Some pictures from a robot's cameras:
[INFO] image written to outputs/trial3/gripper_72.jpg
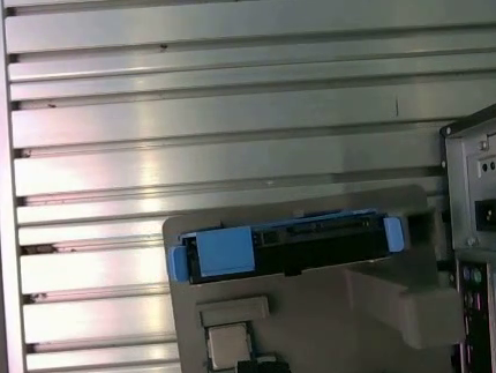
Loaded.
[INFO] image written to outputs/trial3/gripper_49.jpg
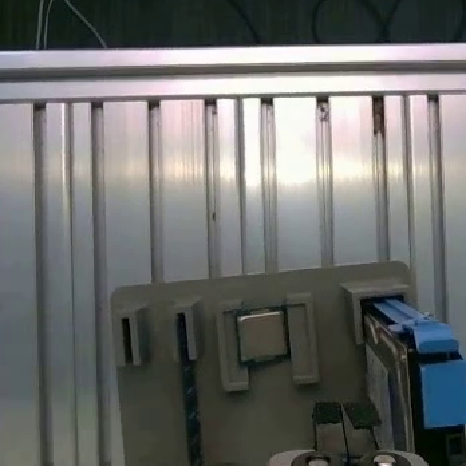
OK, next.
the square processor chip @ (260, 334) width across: 31 millimetres
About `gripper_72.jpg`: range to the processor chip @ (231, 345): 356 millimetres
